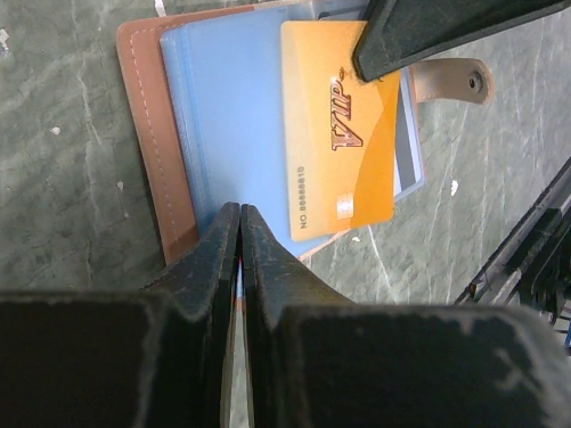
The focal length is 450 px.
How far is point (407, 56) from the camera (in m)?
0.17
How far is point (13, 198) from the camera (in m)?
0.12
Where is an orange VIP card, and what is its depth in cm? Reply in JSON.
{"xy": [340, 116], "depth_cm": 17.9}
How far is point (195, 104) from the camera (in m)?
0.14
